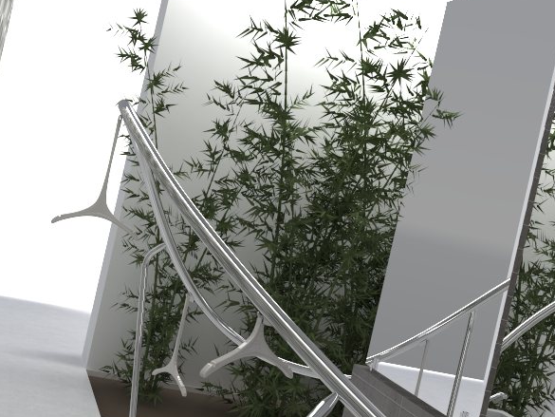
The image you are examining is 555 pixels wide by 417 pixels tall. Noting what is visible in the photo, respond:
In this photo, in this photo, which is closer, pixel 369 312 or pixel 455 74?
pixel 455 74

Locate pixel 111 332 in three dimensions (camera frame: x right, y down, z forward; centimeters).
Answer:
(-142, 106, 712)

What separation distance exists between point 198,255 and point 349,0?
2.63 meters

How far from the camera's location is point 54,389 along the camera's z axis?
626 centimetres

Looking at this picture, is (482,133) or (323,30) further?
(323,30)

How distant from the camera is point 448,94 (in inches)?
170

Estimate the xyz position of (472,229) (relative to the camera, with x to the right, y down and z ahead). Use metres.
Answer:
(0.87, 0.09, 3.86)

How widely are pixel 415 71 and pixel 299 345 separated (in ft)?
18.4

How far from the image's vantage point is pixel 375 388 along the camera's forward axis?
14.2ft

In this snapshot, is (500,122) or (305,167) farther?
(305,167)

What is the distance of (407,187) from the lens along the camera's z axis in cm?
454

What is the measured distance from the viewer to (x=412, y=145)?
6893 mm

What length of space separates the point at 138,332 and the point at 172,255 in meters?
0.50

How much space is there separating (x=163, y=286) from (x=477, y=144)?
3.65 meters

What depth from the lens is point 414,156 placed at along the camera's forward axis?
4.54 meters

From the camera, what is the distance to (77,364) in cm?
717

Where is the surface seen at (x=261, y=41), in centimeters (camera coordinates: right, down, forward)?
(-14, -146, 732)

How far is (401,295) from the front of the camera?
4355 millimetres

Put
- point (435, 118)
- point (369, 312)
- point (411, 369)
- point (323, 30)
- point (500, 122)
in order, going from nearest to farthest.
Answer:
point (500, 122) < point (411, 369) < point (435, 118) < point (369, 312) < point (323, 30)

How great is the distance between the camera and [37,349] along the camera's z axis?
736 centimetres

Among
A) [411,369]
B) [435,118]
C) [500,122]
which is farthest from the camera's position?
[435,118]

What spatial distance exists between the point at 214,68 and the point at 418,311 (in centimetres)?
370

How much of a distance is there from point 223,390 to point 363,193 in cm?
198
